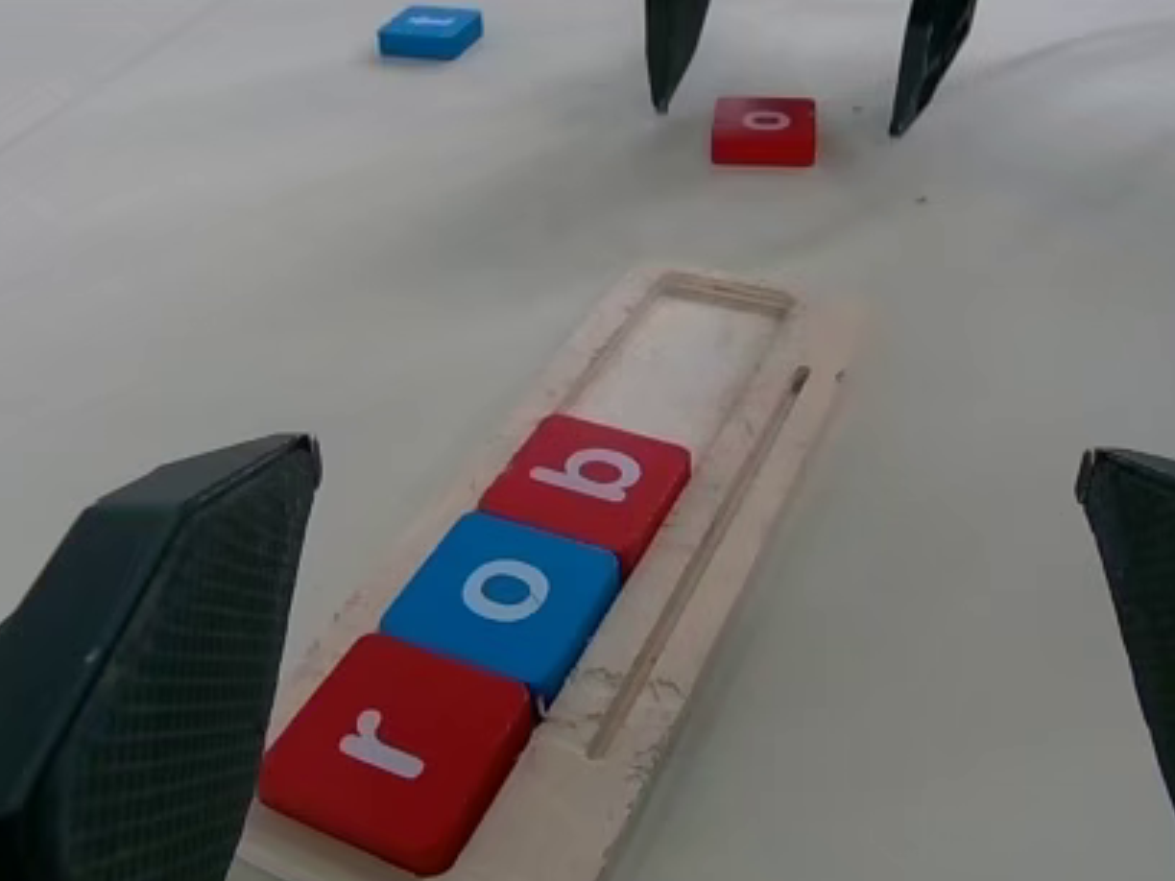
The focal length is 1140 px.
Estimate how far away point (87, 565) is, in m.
0.070
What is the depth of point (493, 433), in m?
0.262
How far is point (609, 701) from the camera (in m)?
0.191
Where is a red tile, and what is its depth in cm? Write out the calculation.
Pixel: (395, 758)
Endpoints: (348, 842), (441, 657)
Apparent size = √((441 - 348)² + (842 - 657)²) = 207 px
Actual size ≈ 3.3 cm
Distance = focal length × actual size / apparent size = 1140 × 3.3 / 207 = 18.2 cm
